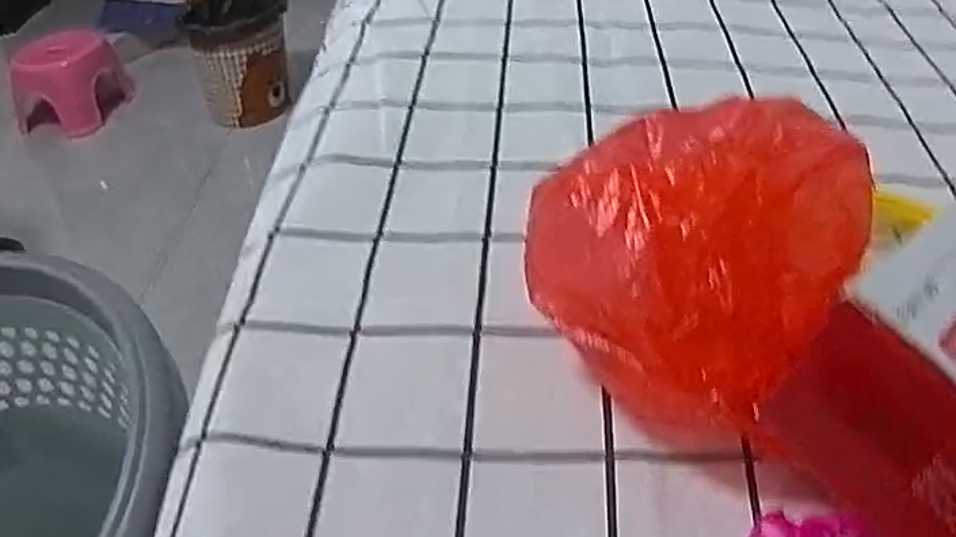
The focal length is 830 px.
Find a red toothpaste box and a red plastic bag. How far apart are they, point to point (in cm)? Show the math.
Red toothpaste box: pixel (944, 389), depth ~ 12.4 cm
Red plastic bag: pixel (694, 250), depth ~ 18.6 cm
Gap across the image ~ 4.0 cm
Depth gap = 18.6 - 12.4 = 6.2 cm
Distance = sqrt(gap across the image**2 + depth gap**2) = sqrt(4.0**2 + 6.2**2) = 7.4 cm
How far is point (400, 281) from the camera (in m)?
0.275
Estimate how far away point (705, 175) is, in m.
0.190
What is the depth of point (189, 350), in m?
1.295
